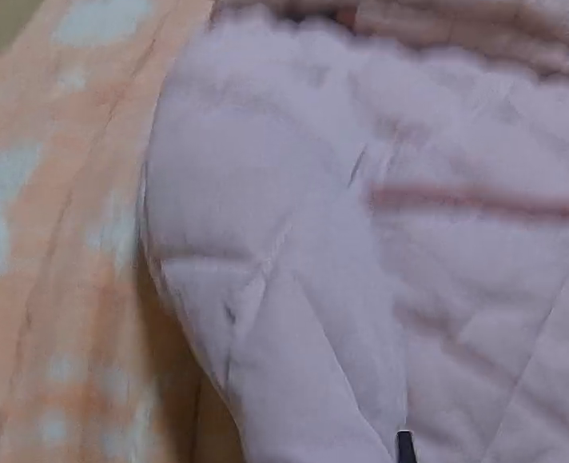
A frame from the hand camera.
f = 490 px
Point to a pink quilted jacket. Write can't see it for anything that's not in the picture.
(557, 270)
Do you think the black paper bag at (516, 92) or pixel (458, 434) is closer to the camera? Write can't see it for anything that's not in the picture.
can't see it
